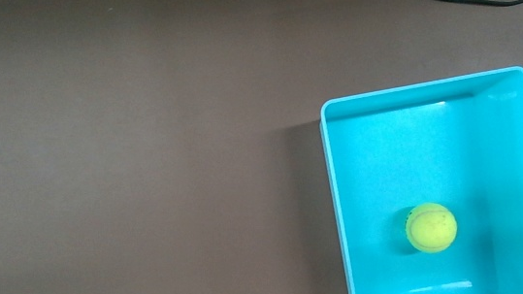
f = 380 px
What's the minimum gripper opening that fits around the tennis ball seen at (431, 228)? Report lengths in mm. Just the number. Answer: 65
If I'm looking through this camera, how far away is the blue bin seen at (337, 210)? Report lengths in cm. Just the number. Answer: 45
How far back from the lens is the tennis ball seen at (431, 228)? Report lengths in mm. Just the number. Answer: 475
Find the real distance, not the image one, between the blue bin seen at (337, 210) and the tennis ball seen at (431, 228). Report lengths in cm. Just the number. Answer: 13
